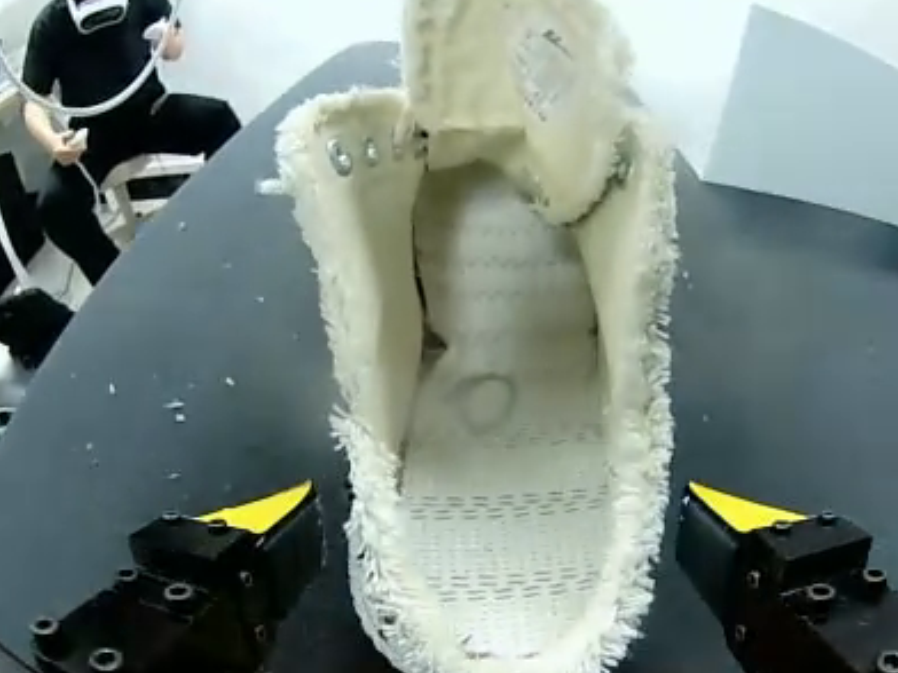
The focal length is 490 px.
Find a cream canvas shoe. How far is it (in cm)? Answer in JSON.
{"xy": [495, 472], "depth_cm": 14.1}
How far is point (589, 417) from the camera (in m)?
0.159
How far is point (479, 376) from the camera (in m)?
0.168
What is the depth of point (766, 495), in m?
0.149
